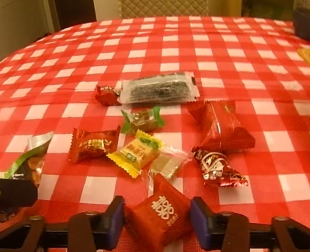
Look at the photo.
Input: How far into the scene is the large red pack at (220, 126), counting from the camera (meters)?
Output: 0.206 meters
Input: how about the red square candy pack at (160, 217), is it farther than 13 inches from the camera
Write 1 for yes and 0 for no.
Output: 0
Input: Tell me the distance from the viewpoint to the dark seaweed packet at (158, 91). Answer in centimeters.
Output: 26.8 centimeters
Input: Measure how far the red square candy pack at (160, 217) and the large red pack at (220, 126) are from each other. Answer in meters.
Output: 0.105 meters
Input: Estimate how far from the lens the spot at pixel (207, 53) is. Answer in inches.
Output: 15.2 inches
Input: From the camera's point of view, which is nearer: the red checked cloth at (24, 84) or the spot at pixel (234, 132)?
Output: the spot at pixel (234, 132)
